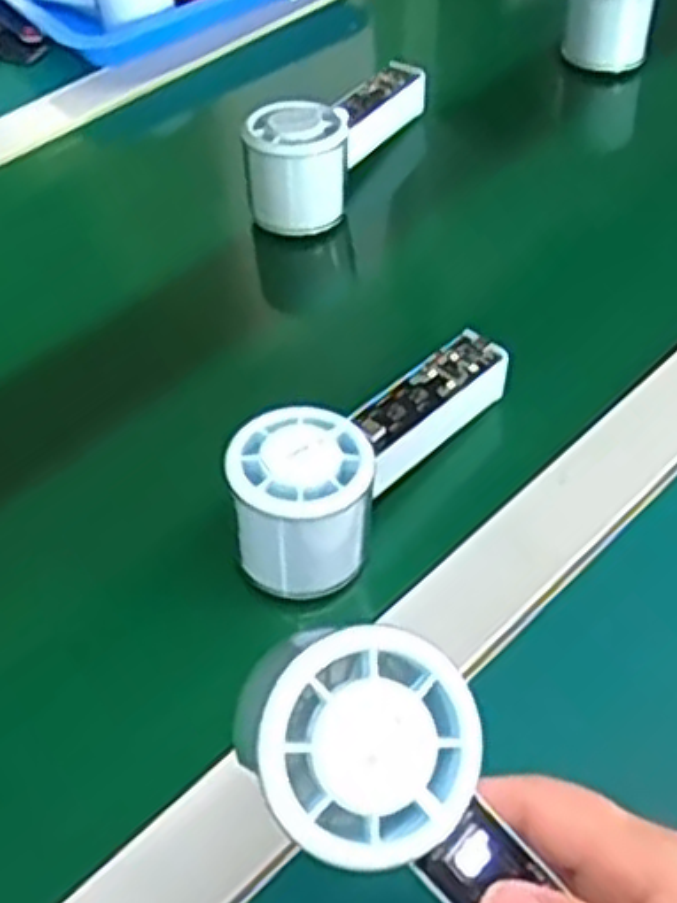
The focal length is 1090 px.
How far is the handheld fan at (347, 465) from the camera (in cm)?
46.8
